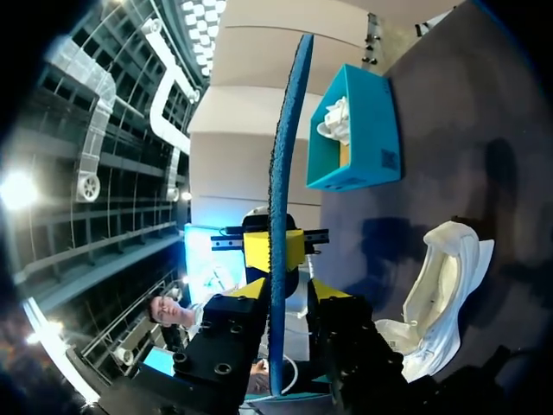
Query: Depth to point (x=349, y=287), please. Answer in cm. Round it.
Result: 56 centimetres
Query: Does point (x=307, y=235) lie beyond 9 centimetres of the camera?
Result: yep
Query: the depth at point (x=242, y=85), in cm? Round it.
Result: 167 centimetres
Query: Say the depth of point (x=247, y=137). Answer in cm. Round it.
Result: 154 centimetres
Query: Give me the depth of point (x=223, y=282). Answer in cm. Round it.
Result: 171 centimetres
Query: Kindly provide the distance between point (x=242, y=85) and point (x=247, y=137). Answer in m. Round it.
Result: 0.80 metres
